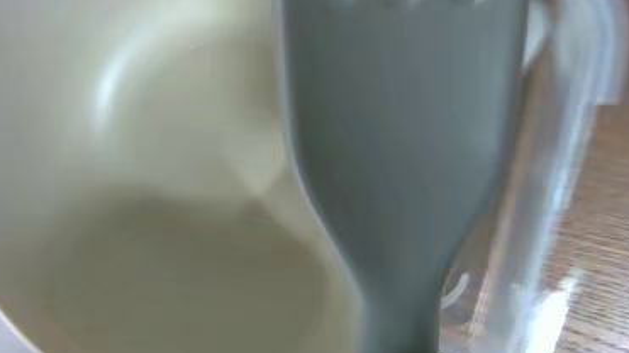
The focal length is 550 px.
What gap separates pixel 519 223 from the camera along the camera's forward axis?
9.18 inches

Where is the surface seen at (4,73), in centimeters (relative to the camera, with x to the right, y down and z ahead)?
(-10.4, -3.4, 19.8)

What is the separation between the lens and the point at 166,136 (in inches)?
9.45

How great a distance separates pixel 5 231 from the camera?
219mm

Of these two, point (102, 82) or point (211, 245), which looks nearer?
point (102, 82)

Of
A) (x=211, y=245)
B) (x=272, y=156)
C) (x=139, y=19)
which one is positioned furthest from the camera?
(x=211, y=245)

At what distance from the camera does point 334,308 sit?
219mm

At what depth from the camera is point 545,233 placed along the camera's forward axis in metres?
0.231

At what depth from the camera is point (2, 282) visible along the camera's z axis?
8.55 inches

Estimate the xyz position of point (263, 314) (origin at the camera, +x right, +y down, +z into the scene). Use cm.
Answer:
(-2.1, 5.8, 23.2)

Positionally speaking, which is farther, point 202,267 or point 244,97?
point 202,267

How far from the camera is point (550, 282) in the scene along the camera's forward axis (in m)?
0.237

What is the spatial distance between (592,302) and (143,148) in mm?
208

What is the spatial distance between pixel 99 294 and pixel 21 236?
0.121 feet

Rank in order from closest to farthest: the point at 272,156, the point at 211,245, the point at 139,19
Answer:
1. the point at 139,19
2. the point at 272,156
3. the point at 211,245

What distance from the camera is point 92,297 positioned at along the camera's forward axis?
23.2 centimetres

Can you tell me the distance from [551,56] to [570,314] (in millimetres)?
117

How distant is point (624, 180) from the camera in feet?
0.693

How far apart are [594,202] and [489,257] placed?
5.2 cm

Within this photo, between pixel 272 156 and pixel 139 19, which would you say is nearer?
pixel 139 19

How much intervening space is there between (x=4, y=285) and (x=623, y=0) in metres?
0.253

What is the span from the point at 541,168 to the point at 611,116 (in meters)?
0.034

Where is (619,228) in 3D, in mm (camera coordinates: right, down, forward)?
(128, 22, 218)
